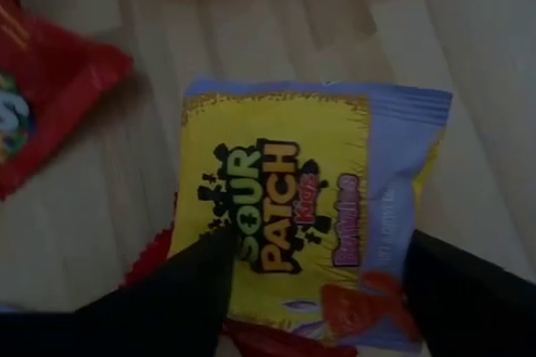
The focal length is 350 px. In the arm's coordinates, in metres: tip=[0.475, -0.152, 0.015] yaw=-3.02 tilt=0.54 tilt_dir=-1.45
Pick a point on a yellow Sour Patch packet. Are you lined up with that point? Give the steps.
Yellow Sour Patch packet: pixel (283, 201)
Spot straight below the gripper: (320, 240)
Gap right in the image ≈ -0.011 m
Gap up in the image ≈ 0.010 m
Image right, in the arm's axes = (cos(yaw), sin(yaw)) = (cos(-3.02), sin(-3.02)) = (-0.993, -0.121)
Image up, in the arm's axes = (-sin(yaw), cos(yaw)) = (0.121, -0.993)
Move = gap right × image right + gap up × image up = -0.011 × (-0.993, -0.121) + 0.010 × (0.121, -0.993) = (0.012, -0.009) m
Goal = tip + move = (0.475, -0.152) + (0.012, -0.009) = (0.487, -0.161) m
Distance to move = √(0.012² + (-0.009)²) = 0.015 m
Lined up (within 0.02 m)? 0.015 < 0.02, so yes
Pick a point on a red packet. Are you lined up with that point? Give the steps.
Red packet: pixel (294, 347)
Spot straight below the gripper: (320, 240)
Gap right in the image ≈ -0.008 m
Gap up in the image ≈ -0.030 m
Image right, in the arm's axes = (cos(yaw), sin(yaw)) = (cos(-3.02), sin(-3.02)) = (-0.993, -0.121)
Image up, in the arm's axes = (-sin(yaw), cos(yaw)) = (0.121, -0.993)
Move = gap right × image right + gap up × image up = -0.008 × (-0.993, -0.121) + (-0.030) × (0.121, -0.993) = (0.004, 0.031) m
Goal = tip + move = (0.475, -0.152) + (0.004, 0.031) = (0.479, -0.121) m
Distance to move = √(0.004² + 0.031²) = 0.031 m
Lined up (within 0.02 m)? 0.031 ≥ 0.02, so no
